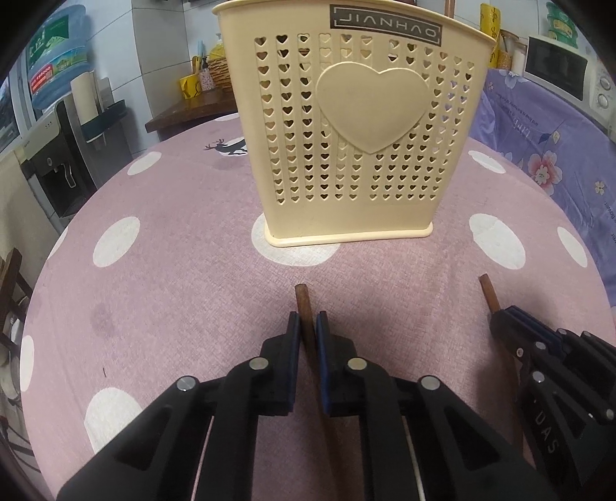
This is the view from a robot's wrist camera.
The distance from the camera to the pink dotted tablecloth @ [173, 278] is 6.0in.
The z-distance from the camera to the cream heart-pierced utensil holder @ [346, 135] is 4.1in.
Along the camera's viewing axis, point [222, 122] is 14.7in out.
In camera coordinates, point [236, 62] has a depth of 2.8in.
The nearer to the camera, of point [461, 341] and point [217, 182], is point [461, 341].
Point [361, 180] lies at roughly 5.1in from the camera.
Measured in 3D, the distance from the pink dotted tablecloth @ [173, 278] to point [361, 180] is 5.7in.
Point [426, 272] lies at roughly 5.8in from the camera.
